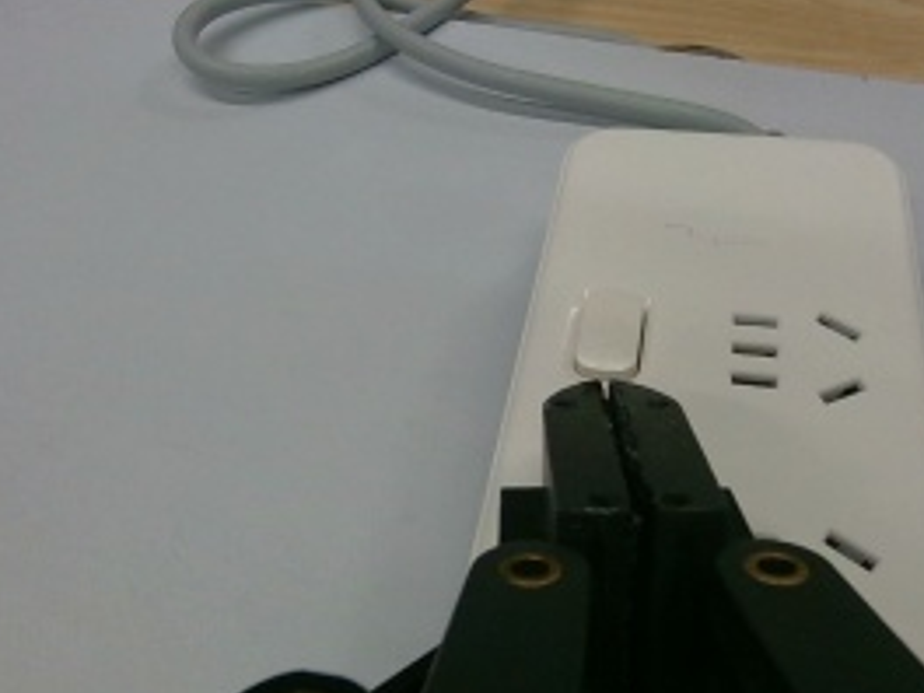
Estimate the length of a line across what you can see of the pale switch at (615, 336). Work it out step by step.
Actual size ≈ 1.2 cm
Endpoints: (575, 336), (642, 336)
Size in pixels = 642 - 575 = 67 px
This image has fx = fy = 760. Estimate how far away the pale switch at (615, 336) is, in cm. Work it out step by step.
Distance = focal length * actual size / size in pixels = 760 * 1.2 / 67 = 13.6 cm
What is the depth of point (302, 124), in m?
0.221
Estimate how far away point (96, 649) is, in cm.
13.6
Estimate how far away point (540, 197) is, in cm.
19.6
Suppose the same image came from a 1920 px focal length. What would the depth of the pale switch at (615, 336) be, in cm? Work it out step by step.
Distance = focal length * actual size / size in pixels = 1920 * 1.2 / 67 = 34.4 cm
